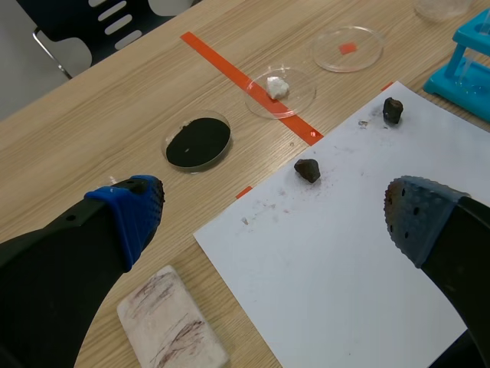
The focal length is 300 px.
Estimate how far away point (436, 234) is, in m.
0.088
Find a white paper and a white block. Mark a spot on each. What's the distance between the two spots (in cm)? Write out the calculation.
White paper: pixel (360, 261), depth ≈ 26.5 cm
White block: pixel (173, 330), depth ≈ 25.2 cm
Gap in the image plane ≈ 17.1 cm
Depth gap = 26.5 - 25.2 = 1.3 cm
Distance = √(gap in the image plane² + depth gap²) = √(17.1² + 1.3²) = 17.1 cm
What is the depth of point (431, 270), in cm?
9.3
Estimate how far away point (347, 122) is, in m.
0.345
